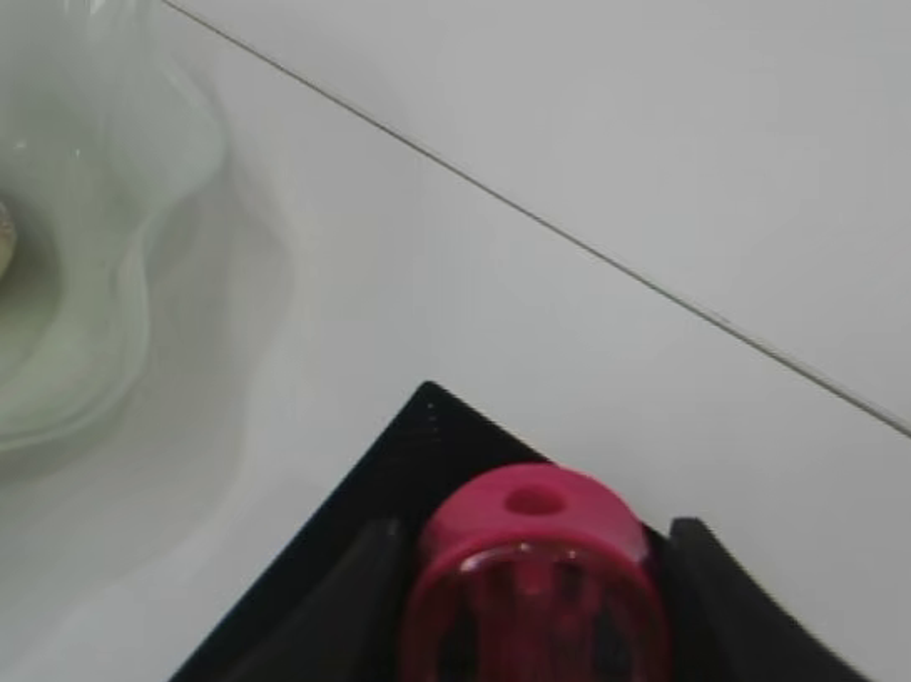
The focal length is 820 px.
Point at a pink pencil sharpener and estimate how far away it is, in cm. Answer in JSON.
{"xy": [535, 610], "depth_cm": 9.9}
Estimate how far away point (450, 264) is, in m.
0.276
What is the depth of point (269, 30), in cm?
31.8
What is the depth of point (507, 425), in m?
0.253
